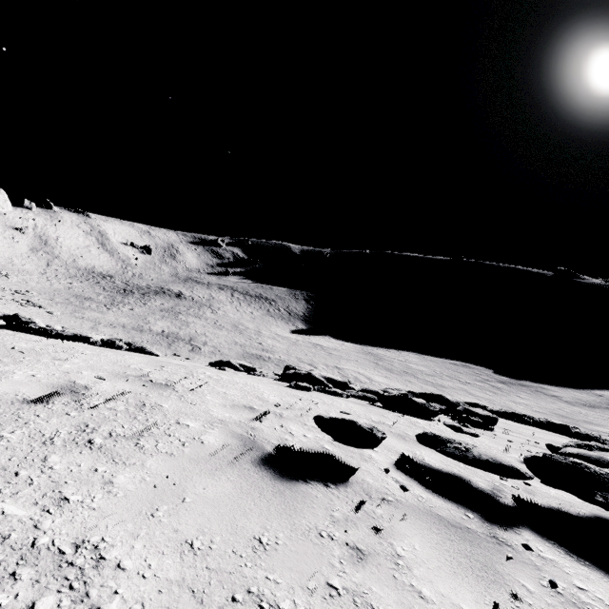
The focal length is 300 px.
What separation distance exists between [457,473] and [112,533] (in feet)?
11.6

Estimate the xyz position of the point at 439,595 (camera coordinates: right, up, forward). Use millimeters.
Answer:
(735, -1587, 1662)

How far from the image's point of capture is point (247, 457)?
2.75 m

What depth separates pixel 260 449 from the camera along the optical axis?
296 centimetres

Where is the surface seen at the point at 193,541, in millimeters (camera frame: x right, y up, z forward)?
(-598, -1280, 1642)

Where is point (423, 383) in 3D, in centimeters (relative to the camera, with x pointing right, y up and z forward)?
(1403, -922, 3578)

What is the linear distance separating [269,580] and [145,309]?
177 feet

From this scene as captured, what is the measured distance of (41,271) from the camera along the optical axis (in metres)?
58.5

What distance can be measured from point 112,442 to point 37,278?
6848 cm

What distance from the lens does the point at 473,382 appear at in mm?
40531

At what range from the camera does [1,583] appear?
3.98ft

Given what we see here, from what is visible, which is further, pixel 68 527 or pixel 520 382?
pixel 520 382

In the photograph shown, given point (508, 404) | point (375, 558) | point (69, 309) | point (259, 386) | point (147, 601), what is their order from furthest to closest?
point (69, 309), point (508, 404), point (259, 386), point (375, 558), point (147, 601)

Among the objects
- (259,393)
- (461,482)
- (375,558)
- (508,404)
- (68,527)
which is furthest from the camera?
(508,404)

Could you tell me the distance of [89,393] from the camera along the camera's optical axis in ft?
11.4

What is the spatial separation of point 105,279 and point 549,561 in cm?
7974

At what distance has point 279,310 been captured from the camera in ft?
243

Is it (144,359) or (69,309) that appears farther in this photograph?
(69,309)

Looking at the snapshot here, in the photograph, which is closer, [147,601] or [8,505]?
[147,601]

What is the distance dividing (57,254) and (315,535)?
88.1 meters

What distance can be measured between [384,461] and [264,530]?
1980 millimetres

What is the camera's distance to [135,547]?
60.1 inches

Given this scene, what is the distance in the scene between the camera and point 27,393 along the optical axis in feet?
10.1
